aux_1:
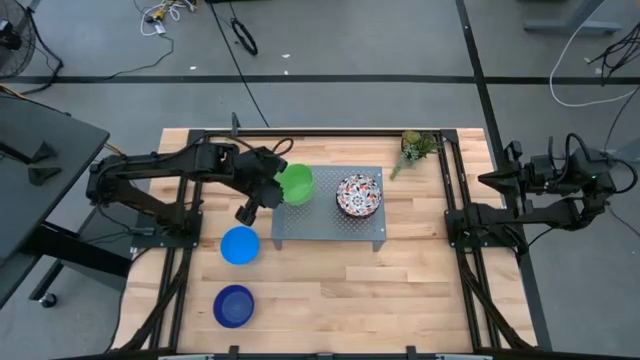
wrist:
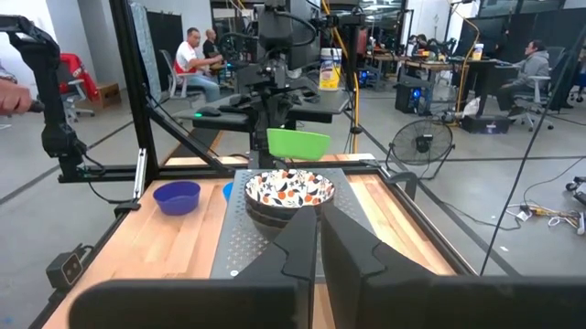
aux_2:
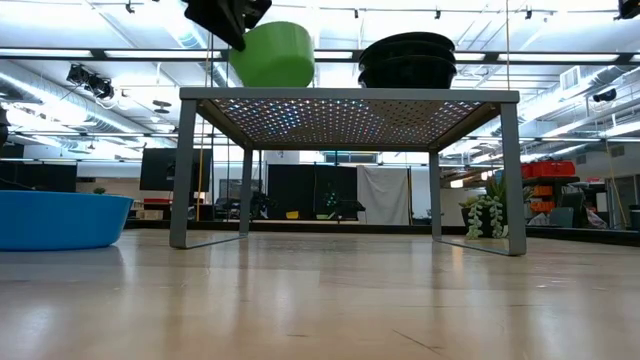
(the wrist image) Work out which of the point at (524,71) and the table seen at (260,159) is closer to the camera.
the table seen at (260,159)
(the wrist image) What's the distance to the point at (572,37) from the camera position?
4.23 meters
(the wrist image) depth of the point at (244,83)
0.56 meters
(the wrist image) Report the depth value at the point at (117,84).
5.26 meters
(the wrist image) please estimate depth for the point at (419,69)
5.19 meters
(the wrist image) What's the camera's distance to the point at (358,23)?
1.41 meters
